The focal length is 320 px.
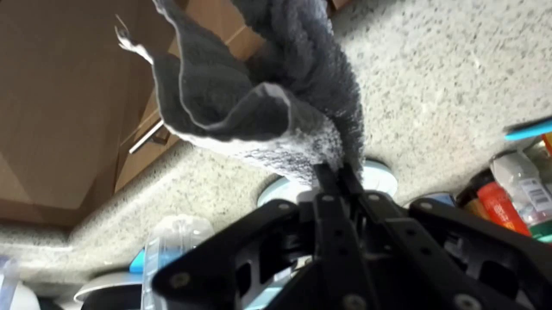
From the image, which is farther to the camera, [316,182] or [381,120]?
[381,120]

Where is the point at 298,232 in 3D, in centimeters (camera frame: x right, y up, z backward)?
(0.8, -3.0, -12.1)

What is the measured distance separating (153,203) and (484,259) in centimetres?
38.4

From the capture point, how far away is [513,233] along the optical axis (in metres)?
0.105

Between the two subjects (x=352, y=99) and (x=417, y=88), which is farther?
(x=417, y=88)

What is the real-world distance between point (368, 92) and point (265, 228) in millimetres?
198

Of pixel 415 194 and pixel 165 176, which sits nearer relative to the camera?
pixel 165 176

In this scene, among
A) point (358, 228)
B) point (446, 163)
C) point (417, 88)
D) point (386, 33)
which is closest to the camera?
point (358, 228)

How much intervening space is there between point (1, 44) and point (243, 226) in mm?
746

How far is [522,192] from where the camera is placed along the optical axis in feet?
1.337

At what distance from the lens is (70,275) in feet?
1.895

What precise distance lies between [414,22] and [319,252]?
191 mm

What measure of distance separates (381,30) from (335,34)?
3.1 centimetres

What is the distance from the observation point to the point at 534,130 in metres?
0.366

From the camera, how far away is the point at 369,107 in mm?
287

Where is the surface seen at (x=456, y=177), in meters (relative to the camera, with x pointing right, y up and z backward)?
(0.262, -0.032, -0.464)

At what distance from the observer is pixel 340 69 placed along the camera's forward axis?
159 millimetres

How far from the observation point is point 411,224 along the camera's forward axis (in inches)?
4.05

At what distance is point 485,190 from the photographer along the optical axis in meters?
0.466

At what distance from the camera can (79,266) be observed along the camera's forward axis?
551mm

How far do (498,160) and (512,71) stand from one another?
194mm

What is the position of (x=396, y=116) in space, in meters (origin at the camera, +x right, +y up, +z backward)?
(0.114, 0.037, -0.306)

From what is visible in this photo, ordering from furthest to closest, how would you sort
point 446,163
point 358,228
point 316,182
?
1. point 446,163
2. point 316,182
3. point 358,228
